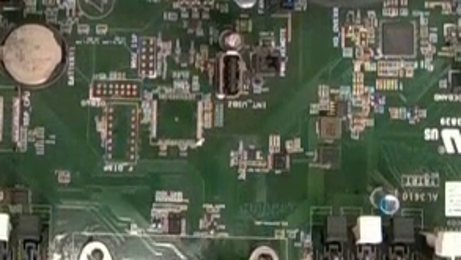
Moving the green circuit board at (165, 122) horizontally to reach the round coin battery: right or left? left
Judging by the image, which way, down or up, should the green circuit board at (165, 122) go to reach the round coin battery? up
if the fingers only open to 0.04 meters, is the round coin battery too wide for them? no
